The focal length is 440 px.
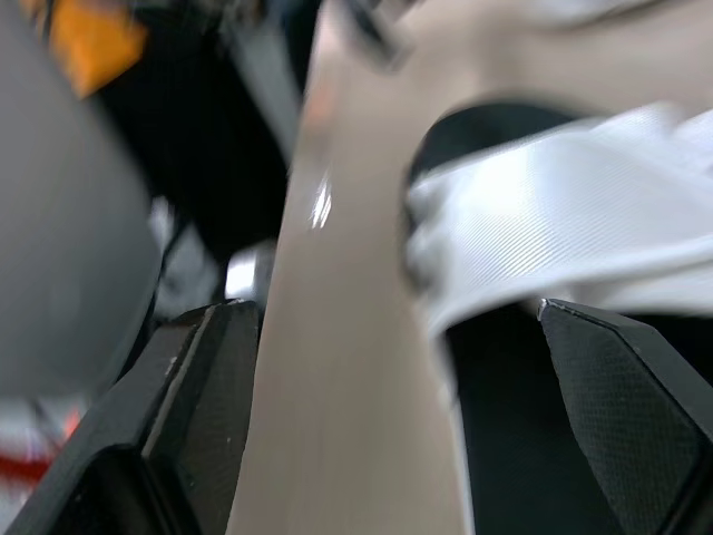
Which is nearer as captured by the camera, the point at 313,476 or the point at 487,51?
the point at 313,476

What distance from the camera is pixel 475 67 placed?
0.295 m

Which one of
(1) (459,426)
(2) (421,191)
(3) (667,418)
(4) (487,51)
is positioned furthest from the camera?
(4) (487,51)

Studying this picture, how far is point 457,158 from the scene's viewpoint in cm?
17.6

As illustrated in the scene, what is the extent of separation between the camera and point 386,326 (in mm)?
186

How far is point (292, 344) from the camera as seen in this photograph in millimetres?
198

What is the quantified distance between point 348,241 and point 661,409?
17.8 cm

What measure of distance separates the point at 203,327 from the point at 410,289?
0.128 meters

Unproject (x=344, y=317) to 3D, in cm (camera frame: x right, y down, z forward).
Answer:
(-0.6, 2.1, 19.8)

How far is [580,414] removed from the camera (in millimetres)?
85

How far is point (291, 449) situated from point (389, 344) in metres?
0.056

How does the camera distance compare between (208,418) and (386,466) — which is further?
(386,466)

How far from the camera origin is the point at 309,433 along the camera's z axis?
16.9cm

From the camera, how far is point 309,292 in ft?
0.708

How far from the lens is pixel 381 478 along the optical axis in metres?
0.149

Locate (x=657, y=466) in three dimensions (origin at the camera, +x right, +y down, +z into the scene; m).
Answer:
(0.045, 0.029, 0.063)

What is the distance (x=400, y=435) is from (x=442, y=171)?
0.106 metres

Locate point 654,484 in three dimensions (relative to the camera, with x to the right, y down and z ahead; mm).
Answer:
(45, 32, 64)

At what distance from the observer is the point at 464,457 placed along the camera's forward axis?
0.138 metres

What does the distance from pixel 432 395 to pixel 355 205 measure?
0.404 ft

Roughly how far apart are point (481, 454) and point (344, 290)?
9.9 centimetres

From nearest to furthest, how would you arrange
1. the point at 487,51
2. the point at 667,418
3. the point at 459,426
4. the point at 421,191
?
1. the point at 667,418
2. the point at 459,426
3. the point at 421,191
4. the point at 487,51

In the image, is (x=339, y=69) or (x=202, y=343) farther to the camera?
(x=339, y=69)
